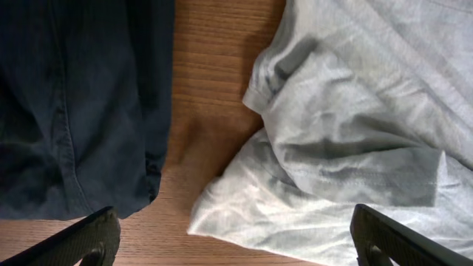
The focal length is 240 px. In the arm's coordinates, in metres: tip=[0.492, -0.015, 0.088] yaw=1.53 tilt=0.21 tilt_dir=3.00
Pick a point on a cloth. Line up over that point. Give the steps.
Cloth: at (358, 94)
Where the gripper would land: (233, 146)
Gap right in the image ~ 0.087 m
Gap up in the image ~ 0.042 m
Image right, in the arm's axes = (cos(yaw), sin(yaw)) = (cos(1.53), sin(1.53)) = (0.041, 0.999)
Image up, in the arm's axes = (-sin(yaw), cos(yaw)) = (-0.999, 0.041)
Move = gap right * image right + gap up * image up = 0.087 * (0.041, 0.999) + 0.042 * (-0.999, 0.041) = (-0.038, 0.089) m
New position = tip + move = (0.492, -0.015) + (-0.038, 0.089) = (0.454, 0.074) m
Length of the move = sqrt((-0.038)**2 + 0.089**2) = 0.097 m
Lined up before the move (within 0.02 m)? 0.097 >= 0.02, so no
